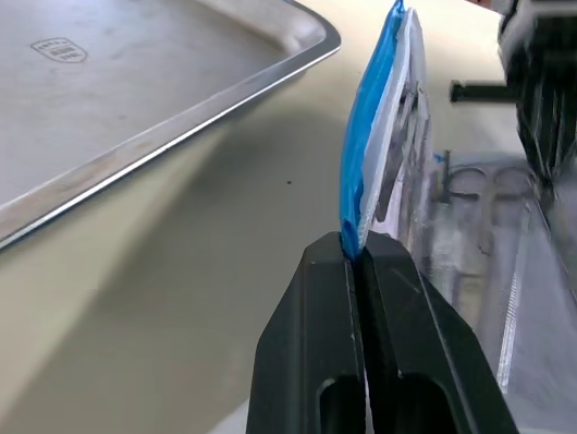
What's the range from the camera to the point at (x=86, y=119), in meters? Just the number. 0.187
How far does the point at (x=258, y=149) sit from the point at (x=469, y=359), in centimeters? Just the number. 15.3
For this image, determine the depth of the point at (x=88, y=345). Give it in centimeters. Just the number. 11.9
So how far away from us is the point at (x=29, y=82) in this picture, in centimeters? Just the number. 19.6
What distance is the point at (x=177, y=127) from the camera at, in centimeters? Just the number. 15.9
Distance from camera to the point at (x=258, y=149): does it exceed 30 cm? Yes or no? no
